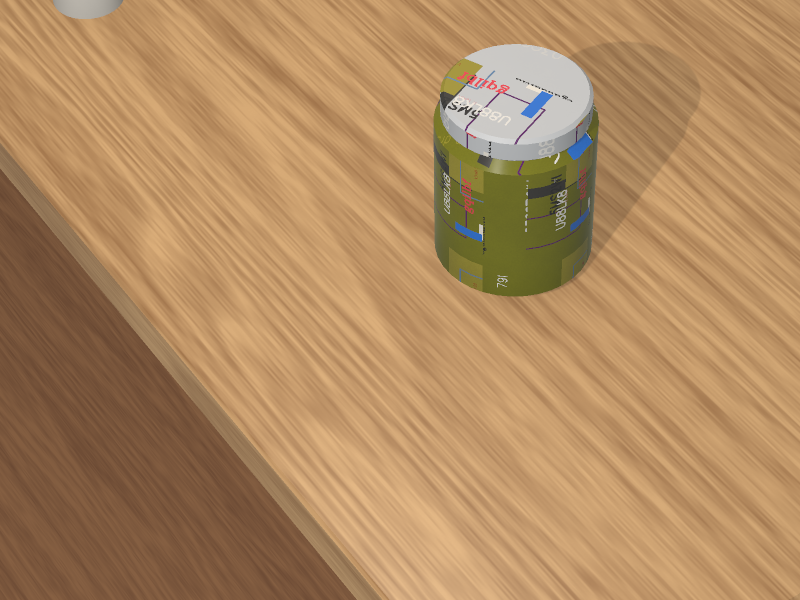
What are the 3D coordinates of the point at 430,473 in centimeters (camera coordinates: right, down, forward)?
(1.5, 8.8, 119.1)

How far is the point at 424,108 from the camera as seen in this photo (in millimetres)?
1389

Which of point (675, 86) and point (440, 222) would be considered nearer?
point (440, 222)

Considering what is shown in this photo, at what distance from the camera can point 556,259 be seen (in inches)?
49.52

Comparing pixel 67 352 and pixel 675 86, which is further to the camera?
pixel 67 352

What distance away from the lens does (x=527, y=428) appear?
3.974ft

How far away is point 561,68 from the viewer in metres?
1.235

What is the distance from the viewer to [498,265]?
1.254 m

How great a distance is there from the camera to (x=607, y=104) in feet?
4.556

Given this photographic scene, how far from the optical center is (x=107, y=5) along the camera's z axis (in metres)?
1.451

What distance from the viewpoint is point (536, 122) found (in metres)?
1.205

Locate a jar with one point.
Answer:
(514, 170)

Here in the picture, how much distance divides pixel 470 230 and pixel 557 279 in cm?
6.0

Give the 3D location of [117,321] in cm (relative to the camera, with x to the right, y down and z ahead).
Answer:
(-27.4, 2.1, 228.0)

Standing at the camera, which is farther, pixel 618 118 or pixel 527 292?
pixel 618 118

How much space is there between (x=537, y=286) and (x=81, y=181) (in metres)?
0.276

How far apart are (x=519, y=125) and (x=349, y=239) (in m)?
0.151

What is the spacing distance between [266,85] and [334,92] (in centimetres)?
4.1
